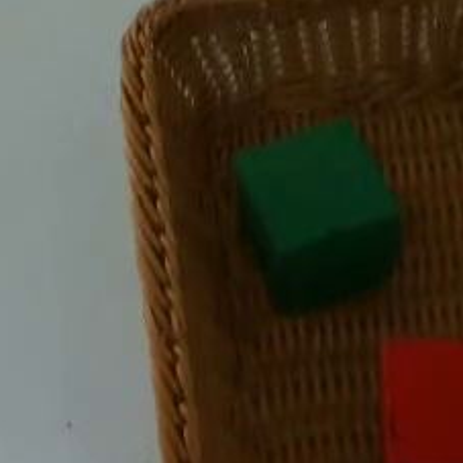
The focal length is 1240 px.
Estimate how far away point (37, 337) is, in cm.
51.4
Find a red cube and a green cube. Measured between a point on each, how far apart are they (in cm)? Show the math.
Red cube: at (461, 437), depth ≈ 40.5 cm
Green cube: at (321, 209), depth ≈ 46.0 cm
Offset in the image plane ≈ 8.6 cm
Depth offset = 46.0 - 40.5 = 5.5 cm
Straight-line distance = √(offset in the image plane² + depth offset²) = √(8.6² + 5.5²) = 10.2 cm
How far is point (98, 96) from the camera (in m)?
0.58
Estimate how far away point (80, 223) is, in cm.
54.3
